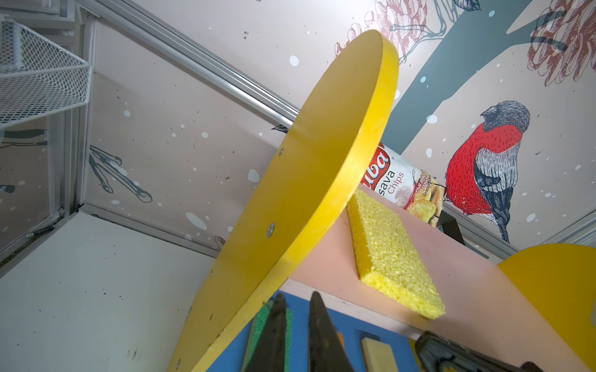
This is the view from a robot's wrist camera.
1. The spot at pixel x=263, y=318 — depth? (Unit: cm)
The estimated depth of the spot at pixel x=263, y=318 from the camera is 35.0 cm.
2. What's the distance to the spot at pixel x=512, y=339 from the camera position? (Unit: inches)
The spot at pixel x=512, y=339 is at a depth of 9.1 in.
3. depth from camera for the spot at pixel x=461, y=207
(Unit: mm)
The distance from the camera to the spot at pixel x=461, y=207 is 571 mm.
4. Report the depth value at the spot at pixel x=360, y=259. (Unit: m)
The z-distance from the camera to the spot at pixel x=360, y=259 is 0.168 m.
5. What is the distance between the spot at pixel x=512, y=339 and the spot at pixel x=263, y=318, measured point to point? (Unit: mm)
The spot at pixel x=512, y=339 and the spot at pixel x=263, y=318 sit about 320 mm from each other.
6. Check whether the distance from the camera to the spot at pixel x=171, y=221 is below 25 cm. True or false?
false
